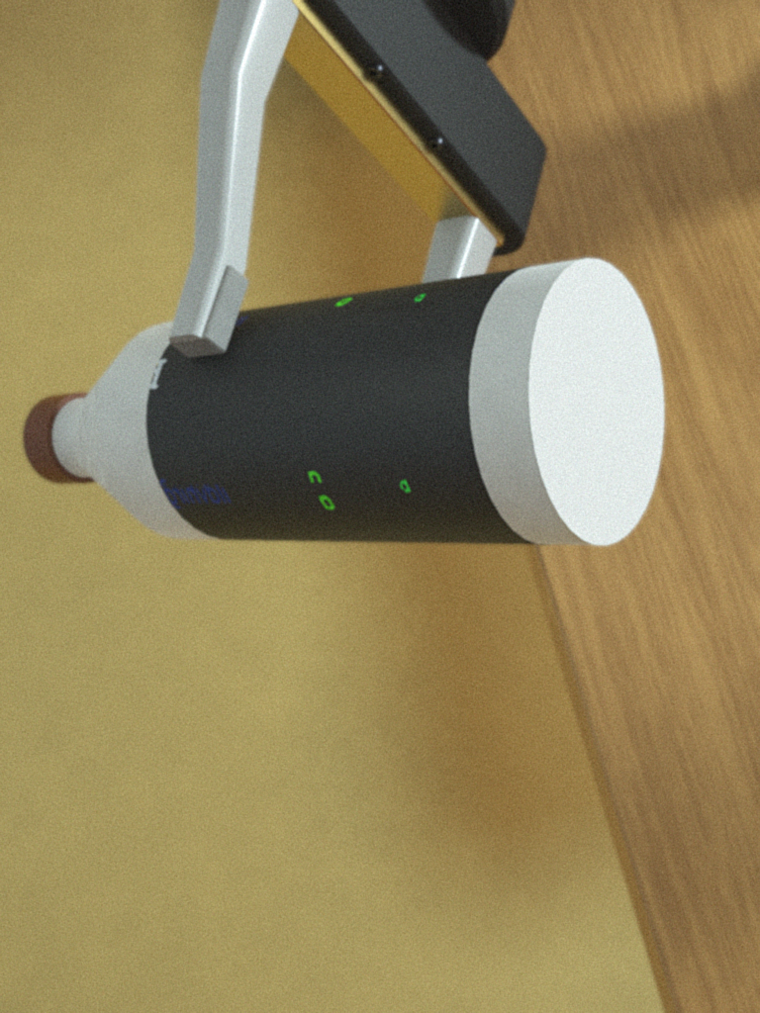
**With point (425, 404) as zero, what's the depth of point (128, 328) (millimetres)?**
It's 1344 mm deeper.

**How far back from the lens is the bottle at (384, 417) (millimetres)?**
273 mm.

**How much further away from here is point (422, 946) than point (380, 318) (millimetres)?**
Point (422, 946) is farther by 1097 mm.

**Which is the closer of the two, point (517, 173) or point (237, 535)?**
Point (237, 535).

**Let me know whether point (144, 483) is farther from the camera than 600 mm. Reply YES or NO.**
NO

